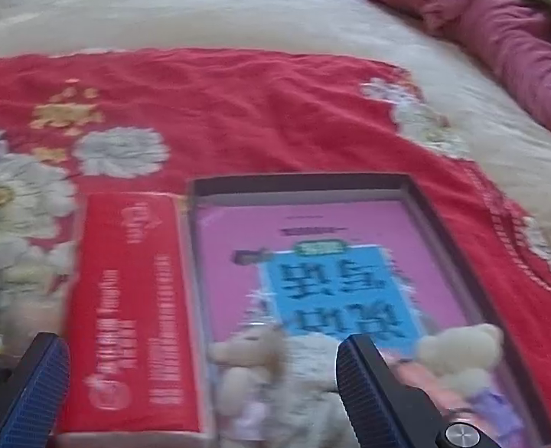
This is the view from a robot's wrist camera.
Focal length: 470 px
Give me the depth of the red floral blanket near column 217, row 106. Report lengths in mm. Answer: 601 mm.
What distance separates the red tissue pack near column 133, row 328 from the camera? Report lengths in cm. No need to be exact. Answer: 24 cm.
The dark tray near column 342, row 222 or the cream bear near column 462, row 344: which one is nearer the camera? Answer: The cream bear.
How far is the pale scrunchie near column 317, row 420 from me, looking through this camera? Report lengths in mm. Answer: 228 mm.
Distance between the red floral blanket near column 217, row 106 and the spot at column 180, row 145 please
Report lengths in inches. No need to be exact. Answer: 4 in.
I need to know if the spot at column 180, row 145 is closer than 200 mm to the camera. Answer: No.
